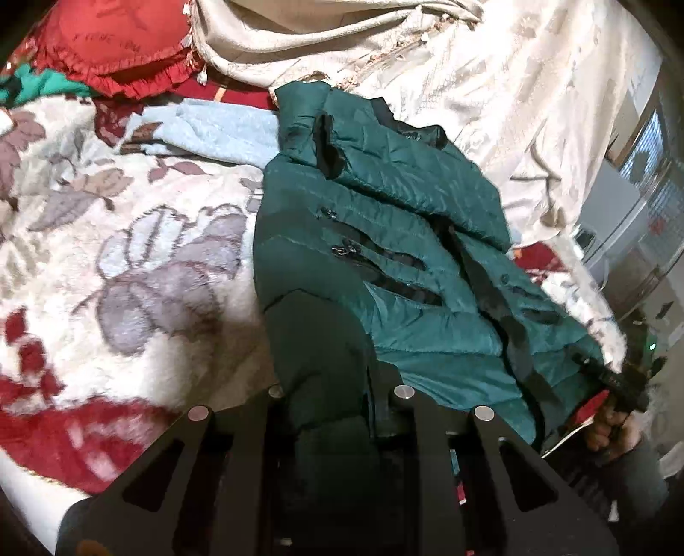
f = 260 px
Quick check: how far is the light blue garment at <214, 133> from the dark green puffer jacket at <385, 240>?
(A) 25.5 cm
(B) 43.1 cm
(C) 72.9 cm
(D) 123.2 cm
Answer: A
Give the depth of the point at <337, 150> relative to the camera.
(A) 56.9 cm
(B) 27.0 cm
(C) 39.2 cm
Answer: B
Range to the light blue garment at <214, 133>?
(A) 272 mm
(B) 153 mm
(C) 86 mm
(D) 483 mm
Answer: A
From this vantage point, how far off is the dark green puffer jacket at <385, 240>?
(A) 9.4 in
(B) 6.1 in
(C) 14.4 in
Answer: A
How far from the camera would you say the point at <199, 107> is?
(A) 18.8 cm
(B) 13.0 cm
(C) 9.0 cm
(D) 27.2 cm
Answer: D
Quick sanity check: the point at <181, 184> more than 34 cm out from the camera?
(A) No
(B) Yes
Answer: A
